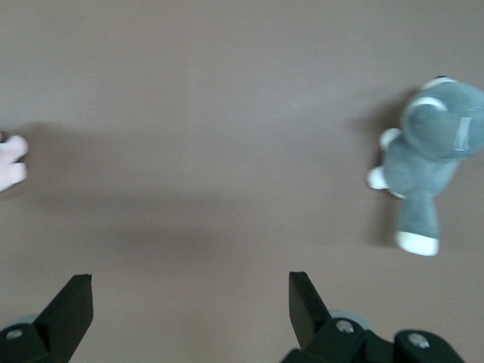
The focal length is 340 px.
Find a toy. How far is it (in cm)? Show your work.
Location: (444, 130)
Endpoints: (400, 213), (460, 82)
Apparent span = sqrt((460 - 400)**2 + (213 - 82)**2) = 144 px
Real span ~ 21.1 cm
Depth = focal length * real span / apparent span = 340 * 21.1 / 144 = 49.8 cm
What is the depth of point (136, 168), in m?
0.65
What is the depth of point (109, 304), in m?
0.67
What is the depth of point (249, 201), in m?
0.63
